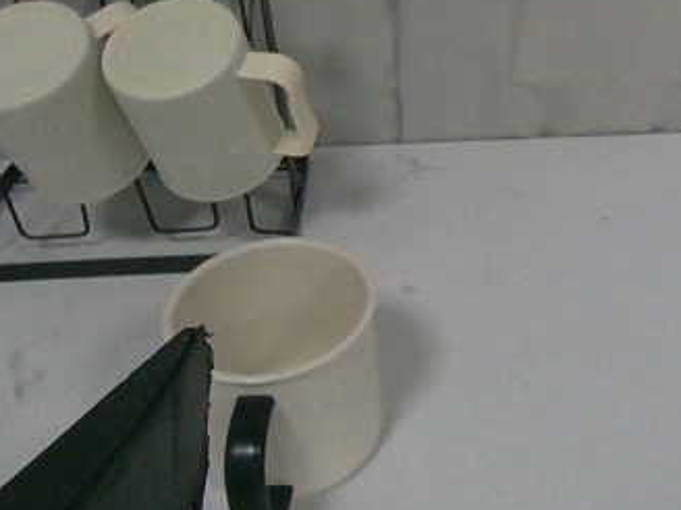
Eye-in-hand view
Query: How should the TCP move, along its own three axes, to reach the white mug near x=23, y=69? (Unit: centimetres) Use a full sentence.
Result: Measured from the fingertips in the gripper frame, the white mug near x=23, y=69 lies 23.0 cm to the left, 11.0 cm down and 31.5 cm forward.
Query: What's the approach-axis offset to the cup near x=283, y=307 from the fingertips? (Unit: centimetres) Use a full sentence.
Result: Only counting the approach direction, the cup near x=283, y=307 is forward of the fingertip plane by 25.6 cm.
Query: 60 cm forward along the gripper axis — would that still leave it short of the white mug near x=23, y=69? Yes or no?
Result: No.
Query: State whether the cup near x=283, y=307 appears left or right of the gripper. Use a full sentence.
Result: Measured against the claw, the cup near x=283, y=307 lies left.
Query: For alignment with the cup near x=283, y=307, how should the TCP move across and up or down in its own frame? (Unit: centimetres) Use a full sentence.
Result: Aligning the claw with the cup near x=283, y=307 in the gripper frame takes 9.5 cm to the left and 22.0 cm down.
